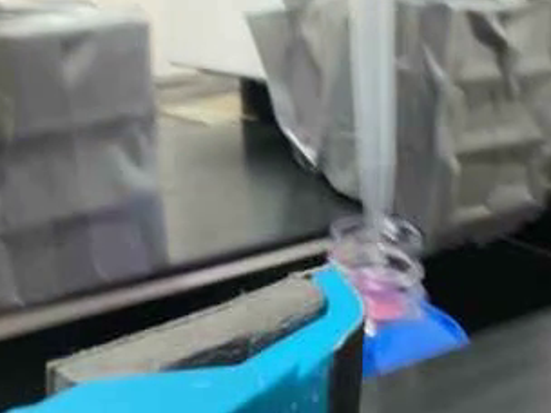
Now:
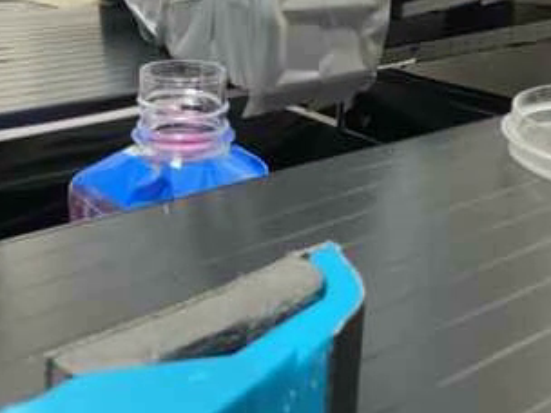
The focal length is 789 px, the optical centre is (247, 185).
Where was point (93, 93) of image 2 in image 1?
[263, 228]
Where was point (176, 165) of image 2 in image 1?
[373, 331]
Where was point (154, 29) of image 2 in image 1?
[312, 158]
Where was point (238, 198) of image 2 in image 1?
[445, 371]
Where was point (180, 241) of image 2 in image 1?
out of view
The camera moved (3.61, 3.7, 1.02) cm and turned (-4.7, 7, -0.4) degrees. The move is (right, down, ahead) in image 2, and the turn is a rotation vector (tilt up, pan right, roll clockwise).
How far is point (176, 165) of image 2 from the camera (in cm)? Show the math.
In image 1: (373, 331)
Lens distortion: small
Without the rotation = (373, 331) rotated by (4.7, -7, 0.4) degrees = (274, 264)
Disparity in y = 264 - 165 = 99 px
Pixels from centre = 264 - 185 = 79 px
Depth = (focal length * move down - pixels from centre * move ahead) / disparity = (789 * 3.7 - 79 * 1.02) / 99 = (2919.3 - 80.58) / 99 = 2838.72 / 99 = 28.7 cm
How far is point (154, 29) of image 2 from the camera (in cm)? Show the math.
In image 1: (312, 158)
Lens distortion: small
Without the rotation = (312, 158) rotated by (4.7, -7, 0.4) degrees = (216, 93)
Disparity in y = 93 - 29 = 64 px
Pixels from centre = 93 - 185 = -92 px
Depth = (focal length * move down - pixels from centre * move ahead) / disparity = (789 * 3.7 - (-92) * 1.02) / 64 = (2919.3 - (-93.84)) / 64 = 3013.14 / 64 = 47.1 cm
